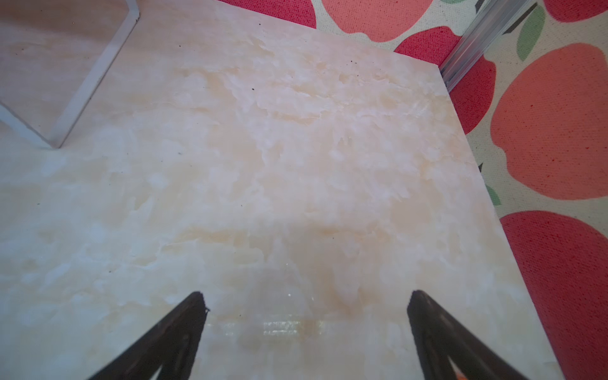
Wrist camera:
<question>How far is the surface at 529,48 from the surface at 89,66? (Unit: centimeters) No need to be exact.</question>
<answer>59</answer>
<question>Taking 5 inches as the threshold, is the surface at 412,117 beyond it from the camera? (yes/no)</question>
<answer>yes</answer>
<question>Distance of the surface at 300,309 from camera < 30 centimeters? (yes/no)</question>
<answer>yes</answer>
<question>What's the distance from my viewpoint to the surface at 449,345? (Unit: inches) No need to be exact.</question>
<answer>3</answer>
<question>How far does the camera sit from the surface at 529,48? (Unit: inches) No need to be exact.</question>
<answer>13</answer>
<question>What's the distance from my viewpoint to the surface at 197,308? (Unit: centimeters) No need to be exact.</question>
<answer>9</answer>
